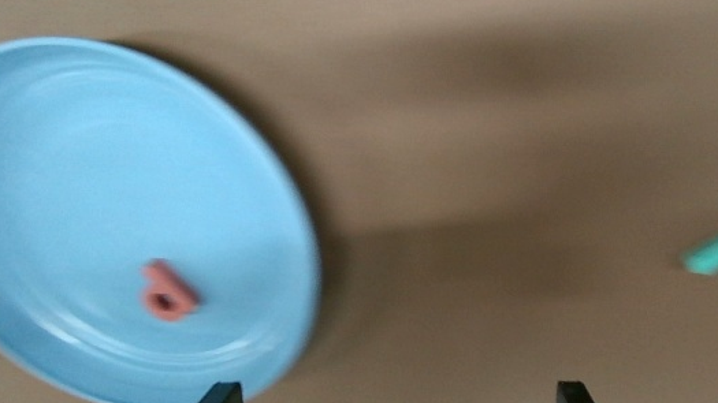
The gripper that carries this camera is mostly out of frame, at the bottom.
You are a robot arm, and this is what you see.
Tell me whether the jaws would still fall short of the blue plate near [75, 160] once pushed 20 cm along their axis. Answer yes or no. No.
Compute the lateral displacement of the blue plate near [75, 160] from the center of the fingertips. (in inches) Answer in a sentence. The lateral move that lines the hand up with the blue plate near [75, 160] is 6.5 in to the left.
